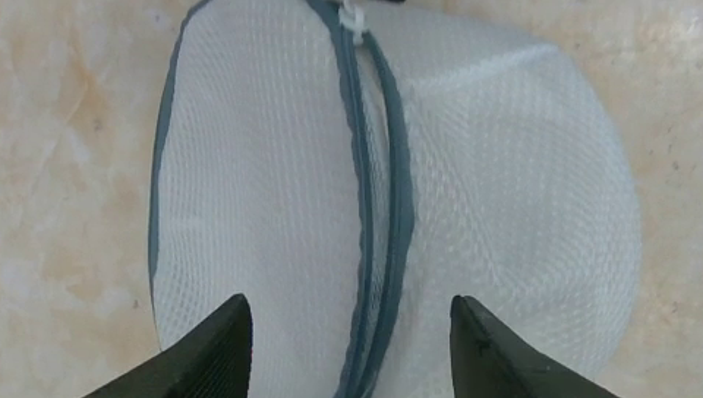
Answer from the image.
depth to the surface at 328,9 ... 17.2 centimetres.
depth excess of the surface at 667,389 over the surface at 232,62 ... 4.7 centimetres.
the surface at 653,10 camera depth ... 26.4 centimetres.
the surface at 689,123 depth from viewpoint ... 25.7 centimetres.
distance from camera to the surface at 481,322 ... 12.3 centimetres.
distance from camera to the surface at 270,82 ... 19.3 centimetres.
est. distance the surface at 232,62 to the surface at 667,389 ... 21.1 centimetres.
